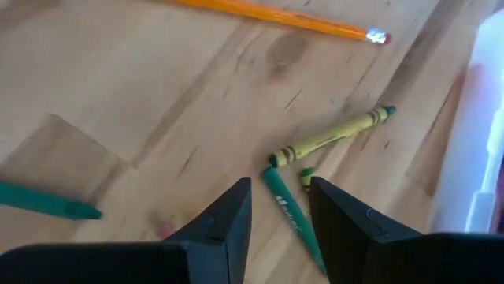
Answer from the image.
Question: Guess how far the teal stick is from the lens.
Answer: 4.2 inches

Question: how much to move the arm left or right and up or down so it lines up with the olive-green crayon at pixel (335,136)
Answer: Right by 1.4 inches, then up by 0.2 inches

Question: Gripper needs to go left or right to reach the teal stick?
Answer: Left

Question: Distance the end effector must still advance to draw even with the dark green crayon at pixel (290,214)?
Answer: 0.9 inches

Question: Give the distance from the end effector fingertips to the orange pencil.
Answer: 3.9 inches

Question: How far left or right should I steer the arm to line up with the dark green crayon at pixel (290,214)?
Answer: Right by 0.3 inches

